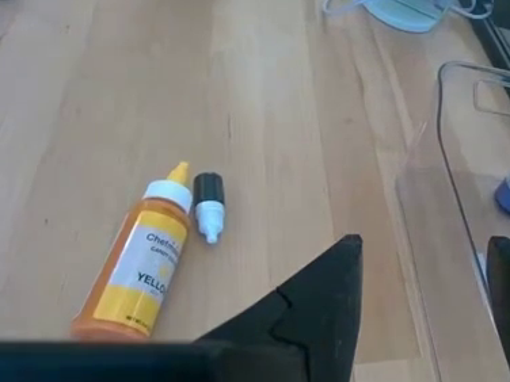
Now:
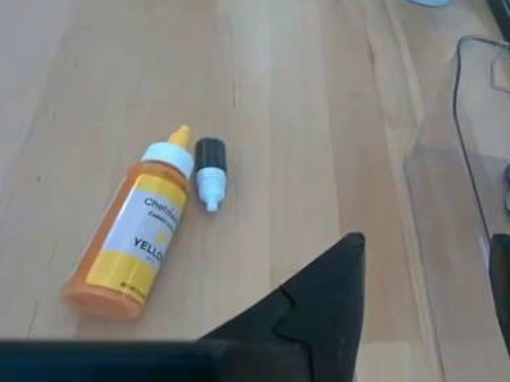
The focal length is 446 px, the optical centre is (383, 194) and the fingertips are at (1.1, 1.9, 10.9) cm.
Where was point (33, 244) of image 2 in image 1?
[42, 283]
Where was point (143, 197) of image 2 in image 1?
[145, 233]
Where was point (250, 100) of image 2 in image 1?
[244, 133]
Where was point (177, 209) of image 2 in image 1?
[177, 242]
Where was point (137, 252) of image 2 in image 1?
[141, 286]
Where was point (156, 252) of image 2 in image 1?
[159, 285]
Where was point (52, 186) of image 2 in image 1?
[59, 227]
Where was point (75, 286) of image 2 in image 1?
[83, 321]
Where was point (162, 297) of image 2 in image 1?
[166, 328]
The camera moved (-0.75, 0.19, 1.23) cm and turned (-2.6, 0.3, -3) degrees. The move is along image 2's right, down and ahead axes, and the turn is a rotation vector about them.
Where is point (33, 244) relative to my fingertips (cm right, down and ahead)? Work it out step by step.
Same point in image 1: (42, 283)
Lens distortion: small
Corrected for the turn = (42, 283) rotated by (2.6, -0.3, 3) degrees = (37, 245)
Shift in x = 37 - 33 = 4 px, too small to triangulate
Depth by eye ~ 22.5 cm
Right of the camera ~ -17.9 cm
Down from the camera ~ 2.6 cm
Offset = (right, down, depth) - fingertips = (-17.9, 2.6, 22.5) - (1.1, 1.9, 10.9) = (-19.0, 0.7, 11.6) cm
Between the fingers? no
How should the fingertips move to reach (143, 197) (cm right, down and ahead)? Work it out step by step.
Same point in image 1: (145, 233)
Lens distortion: small
Corrected for the turn = (145, 233) rotated by (2.6, -0.3, 3) degrees = (141, 200)
Shift in y = 200 - 197 = 3 px, too small to triangulate
Depth by eye ~ 22.8 cm
Right of the camera = (x - centre x) * depth / focal length = (143 - 383) * 22.8 / 446 = -12.3 cm
Down from the camera = (y - centre y) * depth / focal length = (197 - 194) * 22.8 / 446 = 0.2 cm
Offset = (right, down, depth) - fingertips = (-12.3, 0.2, 22.8) - (1.1, 1.9, 10.9) = (-13.4, -1.7, 11.9) cm
Between the fingers? no
